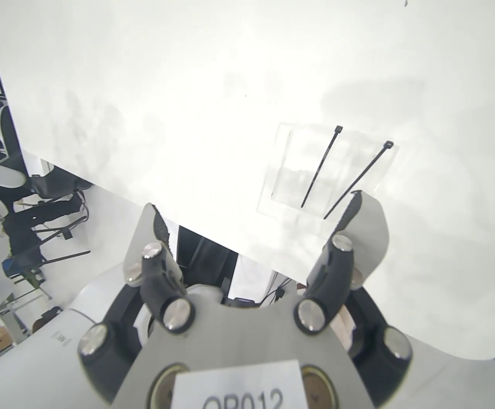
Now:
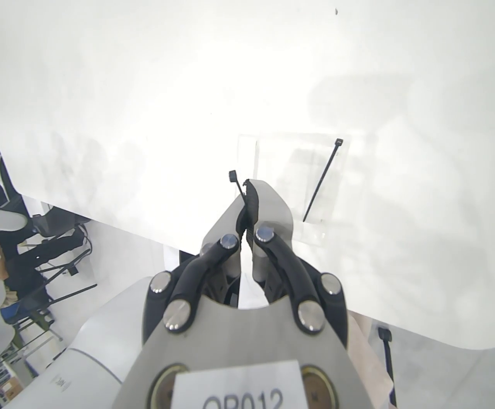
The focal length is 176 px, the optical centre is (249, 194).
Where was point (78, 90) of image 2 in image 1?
[102, 49]
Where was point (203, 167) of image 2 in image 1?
[229, 150]
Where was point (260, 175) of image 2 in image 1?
[287, 166]
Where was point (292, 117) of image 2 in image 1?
[334, 111]
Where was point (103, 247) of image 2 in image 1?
[100, 216]
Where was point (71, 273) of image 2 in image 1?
[65, 237]
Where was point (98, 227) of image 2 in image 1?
[97, 196]
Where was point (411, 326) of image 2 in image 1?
[410, 330]
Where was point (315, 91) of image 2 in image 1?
[365, 86]
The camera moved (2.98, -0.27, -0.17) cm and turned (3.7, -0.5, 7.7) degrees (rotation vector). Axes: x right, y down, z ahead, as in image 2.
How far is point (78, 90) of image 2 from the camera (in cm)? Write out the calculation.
Same point in image 1: (102, 49)
Lens distortion: too large to triangulate
Estimated depth ≈ 28.6 cm
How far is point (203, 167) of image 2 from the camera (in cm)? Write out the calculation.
Same point in image 1: (229, 150)
Lens distortion: small
With the camera's turn undone = (229, 150) rotated by (-3.7, 0.5, -7.7) degrees = (226, 165)
Parallax in x = 226 − 203 = 23 px
Pixels from centre = 226 − 249 = -23 px
Depth = (focal length × move right − pixels from centre × move ahead) ÷ parallax = (176 × 2.98 − (-23) × (-0.17)) ÷ 23 = (524.48 − 3.91) ÷ 23 = 520.57 ÷ 23 = 22.6 cm
